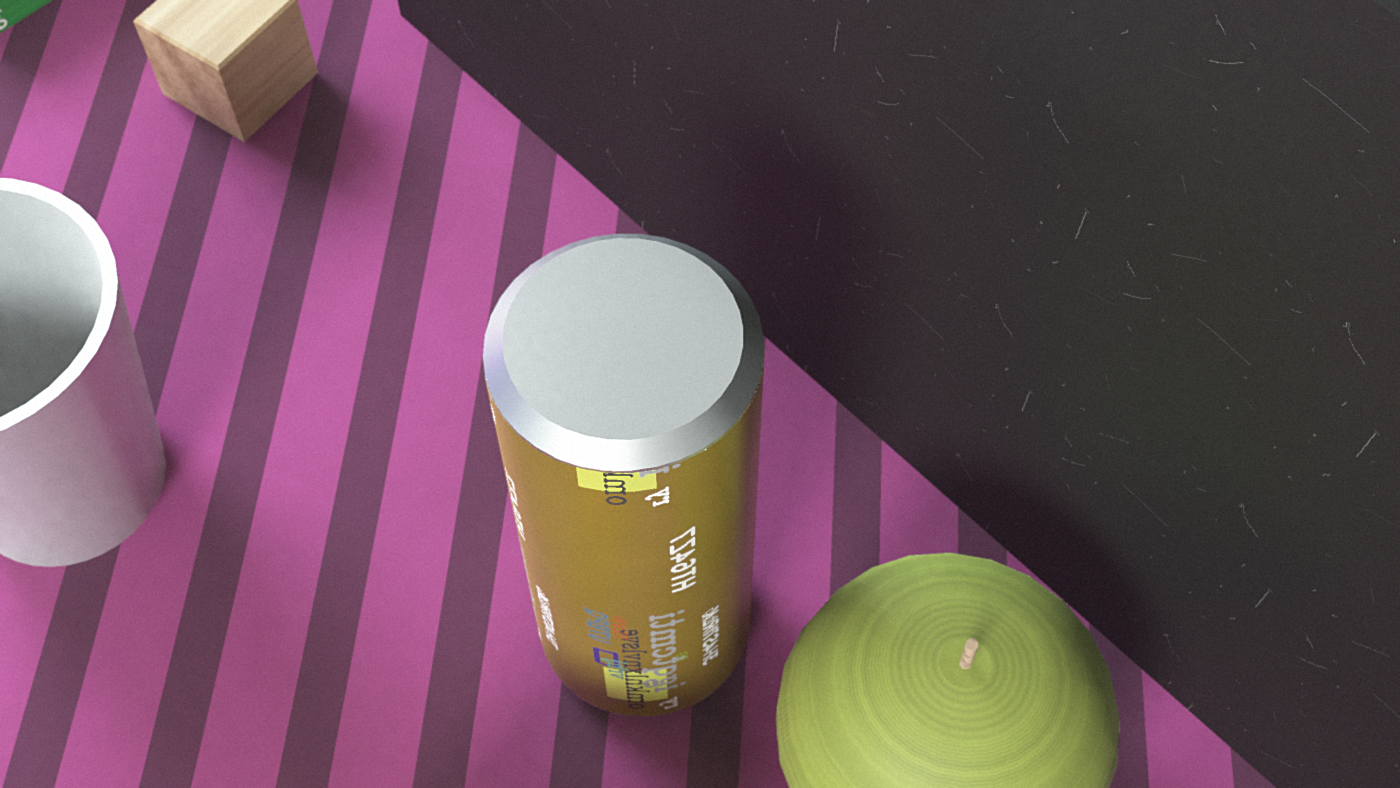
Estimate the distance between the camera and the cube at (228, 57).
19 inches
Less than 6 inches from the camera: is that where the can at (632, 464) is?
no
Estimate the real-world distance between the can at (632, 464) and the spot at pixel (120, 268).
10 inches
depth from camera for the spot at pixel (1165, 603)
16 inches
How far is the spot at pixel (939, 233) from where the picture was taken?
15 inches
